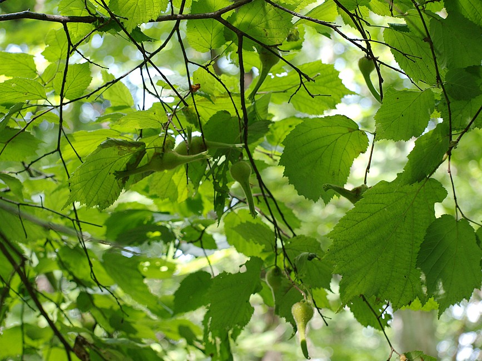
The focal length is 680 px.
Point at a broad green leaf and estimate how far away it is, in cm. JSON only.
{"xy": [384, 241], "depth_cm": 42.6}
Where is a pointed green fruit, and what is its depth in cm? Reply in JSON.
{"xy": [202, 146], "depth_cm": 46.1}
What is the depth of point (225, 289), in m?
0.519
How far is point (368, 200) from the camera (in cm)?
42.5
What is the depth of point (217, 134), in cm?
50.1
